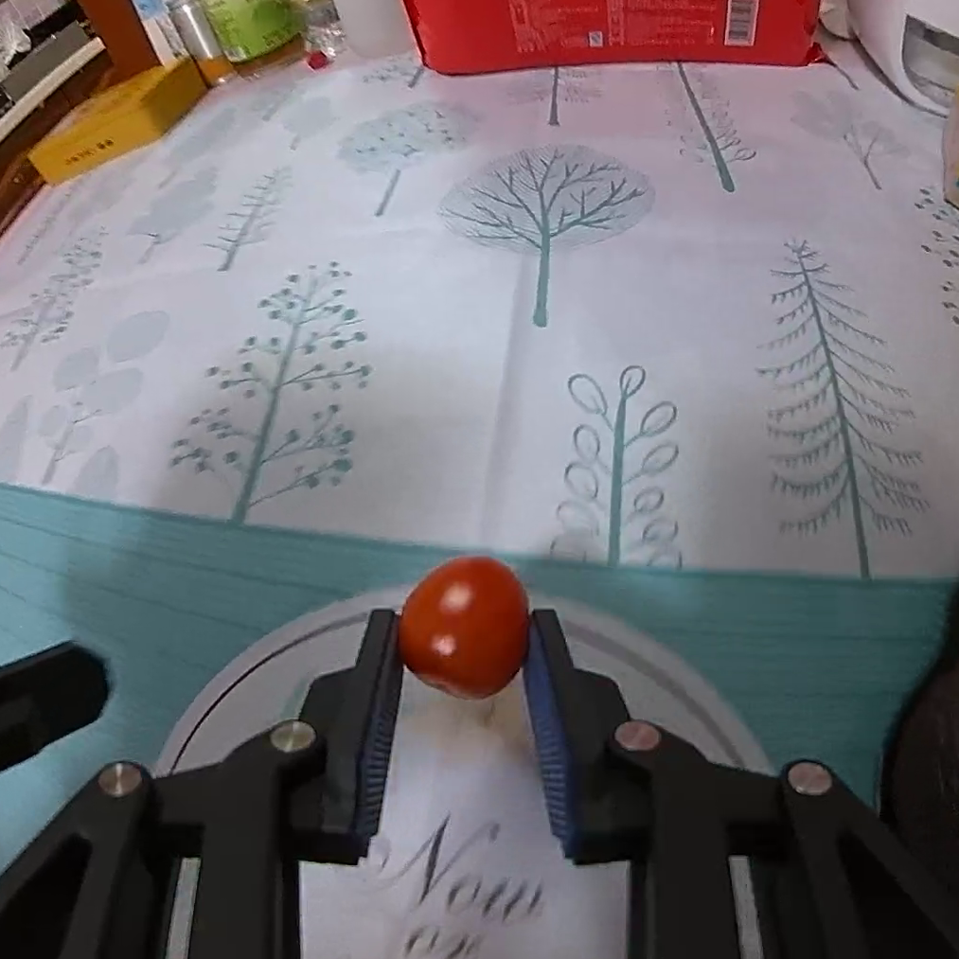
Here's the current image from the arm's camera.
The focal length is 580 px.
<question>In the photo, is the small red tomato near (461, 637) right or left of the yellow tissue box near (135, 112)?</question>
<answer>right</answer>
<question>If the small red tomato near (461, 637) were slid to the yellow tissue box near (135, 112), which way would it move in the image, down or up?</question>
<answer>up</answer>
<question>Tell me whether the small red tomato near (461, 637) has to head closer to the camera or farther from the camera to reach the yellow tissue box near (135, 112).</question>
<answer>farther</answer>
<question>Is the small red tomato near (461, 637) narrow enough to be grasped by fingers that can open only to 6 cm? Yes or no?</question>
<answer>Yes</answer>
